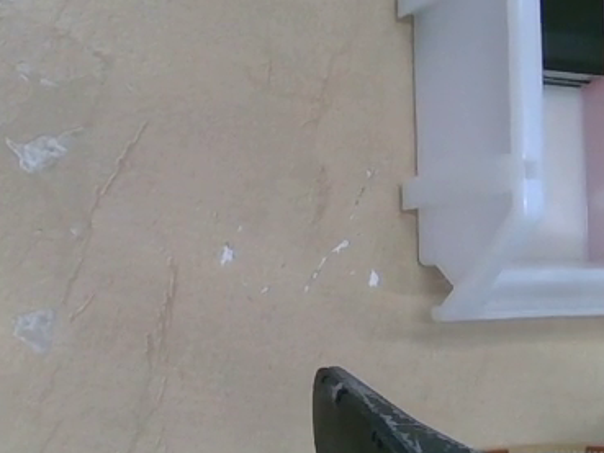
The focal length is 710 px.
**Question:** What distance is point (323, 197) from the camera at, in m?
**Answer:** 0.320

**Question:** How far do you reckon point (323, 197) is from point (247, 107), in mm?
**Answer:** 52

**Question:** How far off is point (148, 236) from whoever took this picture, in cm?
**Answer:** 28.3

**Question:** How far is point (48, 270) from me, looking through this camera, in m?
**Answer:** 0.264

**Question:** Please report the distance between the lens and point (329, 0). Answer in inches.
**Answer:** 13.0

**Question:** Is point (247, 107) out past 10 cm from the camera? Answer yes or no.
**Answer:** Yes.

